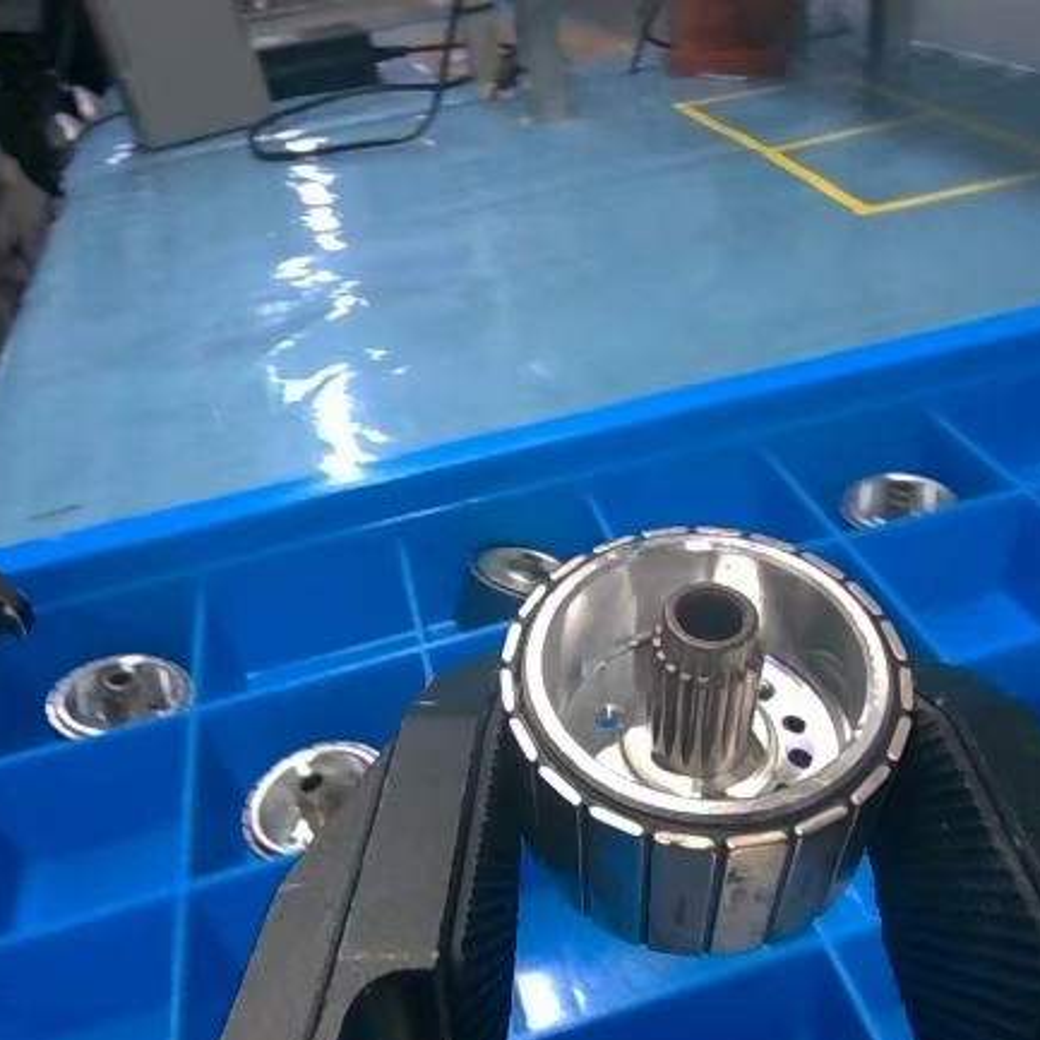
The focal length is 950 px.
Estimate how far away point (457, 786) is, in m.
0.073
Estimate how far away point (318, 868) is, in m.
0.066
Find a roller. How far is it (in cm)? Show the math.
Position in the image: (707, 704)
Opposite edges: (669, 530), (764, 942)
Size in pixels = √((764 − 669)² + (942 − 530)²) = 423 px
Actual size ≈ 3.8 cm
Depth = focal length × actual size ÷ size in pixels = 950 × 3.8 ÷ 423 = 8.5 cm
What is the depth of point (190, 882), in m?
0.171
